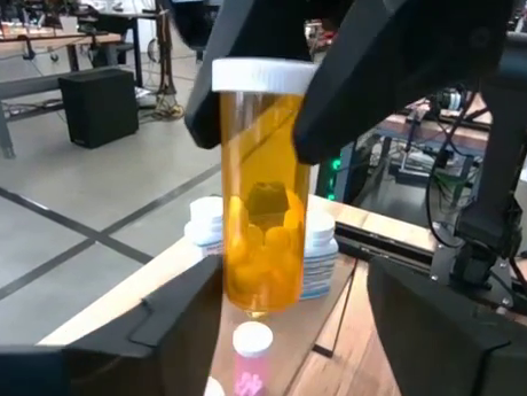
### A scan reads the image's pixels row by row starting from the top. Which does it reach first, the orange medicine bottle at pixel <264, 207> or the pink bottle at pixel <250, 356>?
the orange medicine bottle

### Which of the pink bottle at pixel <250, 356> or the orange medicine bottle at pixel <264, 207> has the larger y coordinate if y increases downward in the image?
the pink bottle

